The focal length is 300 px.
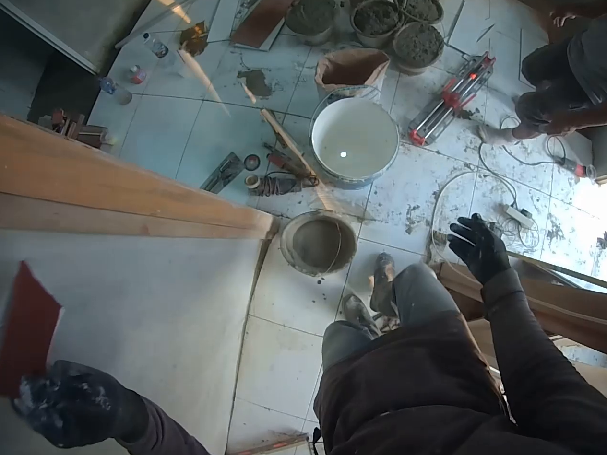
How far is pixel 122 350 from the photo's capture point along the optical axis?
0.449 m

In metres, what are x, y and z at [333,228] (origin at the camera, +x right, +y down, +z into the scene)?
(0.122, 0.003, 1.211)

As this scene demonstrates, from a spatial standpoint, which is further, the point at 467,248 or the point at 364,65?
the point at 364,65

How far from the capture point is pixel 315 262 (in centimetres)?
127.6

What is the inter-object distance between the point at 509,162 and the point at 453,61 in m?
0.645

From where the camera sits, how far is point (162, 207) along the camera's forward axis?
0.469 metres

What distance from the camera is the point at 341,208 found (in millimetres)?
1326

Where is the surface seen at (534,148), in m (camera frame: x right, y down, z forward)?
(1.268, -0.445, 1.229)

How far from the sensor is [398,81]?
53.12 inches

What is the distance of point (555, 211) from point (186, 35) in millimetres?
2468

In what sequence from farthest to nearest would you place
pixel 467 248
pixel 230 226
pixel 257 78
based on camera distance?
pixel 257 78
pixel 230 226
pixel 467 248

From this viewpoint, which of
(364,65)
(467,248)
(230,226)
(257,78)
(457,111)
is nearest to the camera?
(467,248)

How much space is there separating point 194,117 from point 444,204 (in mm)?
1387

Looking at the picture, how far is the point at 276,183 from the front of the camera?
1326 mm

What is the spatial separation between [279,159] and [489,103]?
1.167 meters

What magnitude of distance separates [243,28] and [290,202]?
1125mm

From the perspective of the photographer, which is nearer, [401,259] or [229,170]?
[401,259]

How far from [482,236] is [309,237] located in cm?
80.4

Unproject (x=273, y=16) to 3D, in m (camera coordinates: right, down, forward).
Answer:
(-0.217, -1.240, 1.424)

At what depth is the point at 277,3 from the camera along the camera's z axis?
1.426 m

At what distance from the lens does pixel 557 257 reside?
1.157m

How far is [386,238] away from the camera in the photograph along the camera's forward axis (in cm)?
131.0
